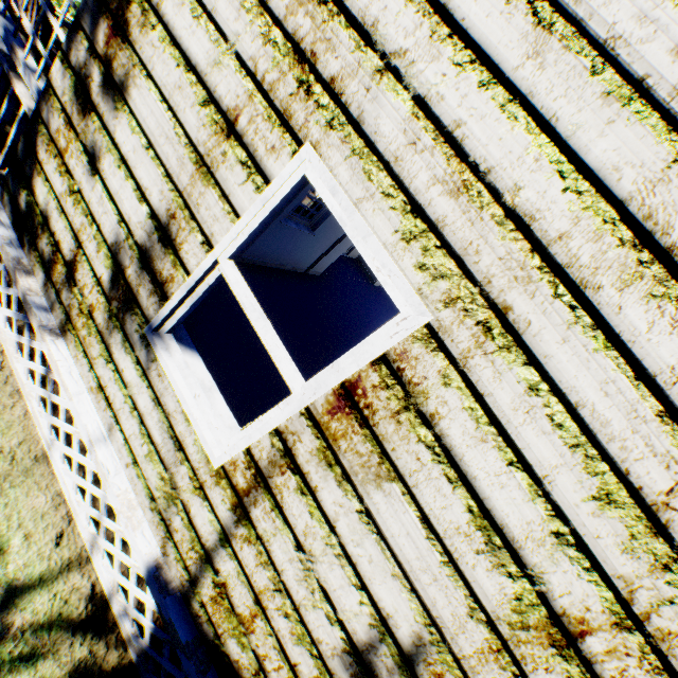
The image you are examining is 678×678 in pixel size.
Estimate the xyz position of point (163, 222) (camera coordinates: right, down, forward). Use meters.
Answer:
(-1.10, -0.73, 2.12)

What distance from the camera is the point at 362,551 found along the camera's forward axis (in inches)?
66.4

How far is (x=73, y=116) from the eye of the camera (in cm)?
244

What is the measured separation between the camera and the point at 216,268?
2.01 m

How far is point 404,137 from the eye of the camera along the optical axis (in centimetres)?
144

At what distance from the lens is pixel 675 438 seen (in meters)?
1.13

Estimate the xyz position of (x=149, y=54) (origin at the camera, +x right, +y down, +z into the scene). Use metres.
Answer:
(-1.15, -1.73, 2.06)

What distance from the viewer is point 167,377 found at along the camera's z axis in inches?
87.5

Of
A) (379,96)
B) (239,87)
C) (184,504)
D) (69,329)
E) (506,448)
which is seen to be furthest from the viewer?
(69,329)

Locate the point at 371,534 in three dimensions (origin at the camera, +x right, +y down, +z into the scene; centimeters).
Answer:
(16, 96, 166)

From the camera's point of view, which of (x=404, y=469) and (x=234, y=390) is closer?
(x=404, y=469)

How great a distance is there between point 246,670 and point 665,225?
3.11 meters

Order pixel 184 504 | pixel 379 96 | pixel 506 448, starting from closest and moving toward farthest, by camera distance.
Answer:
pixel 506 448 → pixel 379 96 → pixel 184 504

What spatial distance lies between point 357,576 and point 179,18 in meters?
3.20

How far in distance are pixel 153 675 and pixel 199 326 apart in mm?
3170

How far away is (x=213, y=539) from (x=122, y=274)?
187 cm

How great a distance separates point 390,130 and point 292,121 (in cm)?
52

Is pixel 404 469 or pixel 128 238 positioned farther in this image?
pixel 128 238

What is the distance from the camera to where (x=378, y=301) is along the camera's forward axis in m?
10.8

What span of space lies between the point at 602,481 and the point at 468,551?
1.99 ft

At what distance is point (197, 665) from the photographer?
2.19 metres

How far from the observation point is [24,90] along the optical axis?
9.46 feet

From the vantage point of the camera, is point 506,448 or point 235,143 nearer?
point 506,448
